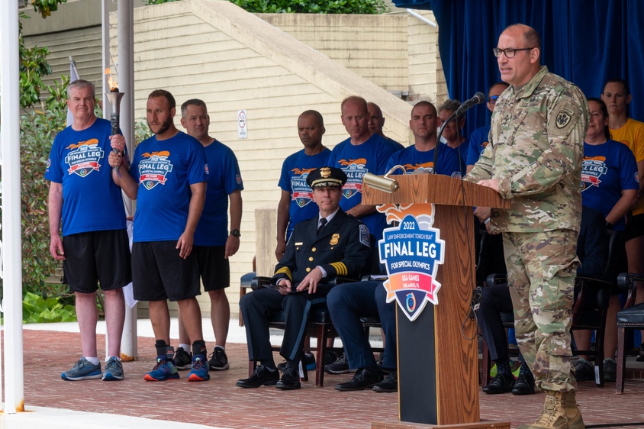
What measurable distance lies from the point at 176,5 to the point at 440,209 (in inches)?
830

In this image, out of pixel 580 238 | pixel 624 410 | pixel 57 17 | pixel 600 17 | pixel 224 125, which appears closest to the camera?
pixel 624 410

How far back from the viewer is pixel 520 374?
14497mm

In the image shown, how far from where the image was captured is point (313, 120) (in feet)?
58.2

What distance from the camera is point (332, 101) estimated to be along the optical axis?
27194mm

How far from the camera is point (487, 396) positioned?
46.8 ft

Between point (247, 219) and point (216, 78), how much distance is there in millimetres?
2087

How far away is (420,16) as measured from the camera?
31084 millimetres

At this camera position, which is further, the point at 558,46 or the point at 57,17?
the point at 57,17

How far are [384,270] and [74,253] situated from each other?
7.23 feet

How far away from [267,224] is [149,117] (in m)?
9.68

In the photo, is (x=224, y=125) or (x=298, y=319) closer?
(x=298, y=319)

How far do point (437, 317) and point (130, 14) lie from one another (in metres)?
10.1

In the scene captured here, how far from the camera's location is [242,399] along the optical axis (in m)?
14.1

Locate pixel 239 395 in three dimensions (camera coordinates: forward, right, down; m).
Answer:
(14.48, -0.52, 1.14)

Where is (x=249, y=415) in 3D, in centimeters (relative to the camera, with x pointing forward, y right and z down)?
(1253, -39, 110)

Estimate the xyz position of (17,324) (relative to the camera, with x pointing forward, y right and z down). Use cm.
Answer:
(1232, -164, 59)

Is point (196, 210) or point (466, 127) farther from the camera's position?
point (466, 127)

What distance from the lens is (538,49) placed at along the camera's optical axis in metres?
10.8

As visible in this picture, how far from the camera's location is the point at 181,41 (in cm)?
3058

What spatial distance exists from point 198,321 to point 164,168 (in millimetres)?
1166

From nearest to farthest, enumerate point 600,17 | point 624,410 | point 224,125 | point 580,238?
1. point 624,410
2. point 580,238
3. point 600,17
4. point 224,125

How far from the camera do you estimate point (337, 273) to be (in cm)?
1556
